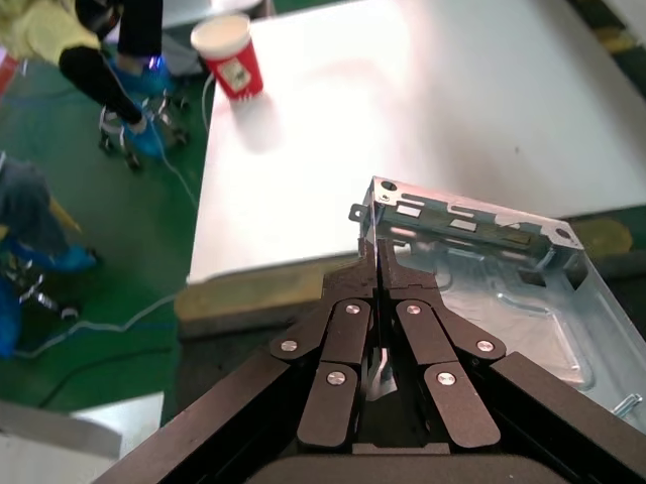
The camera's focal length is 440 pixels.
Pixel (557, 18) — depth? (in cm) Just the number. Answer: 65.1
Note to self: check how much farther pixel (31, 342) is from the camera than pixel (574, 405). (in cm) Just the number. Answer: 149.7
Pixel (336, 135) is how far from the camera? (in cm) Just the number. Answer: 60.9
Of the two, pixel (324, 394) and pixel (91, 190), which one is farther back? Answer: pixel (91, 190)
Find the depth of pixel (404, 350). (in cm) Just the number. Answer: 10.7
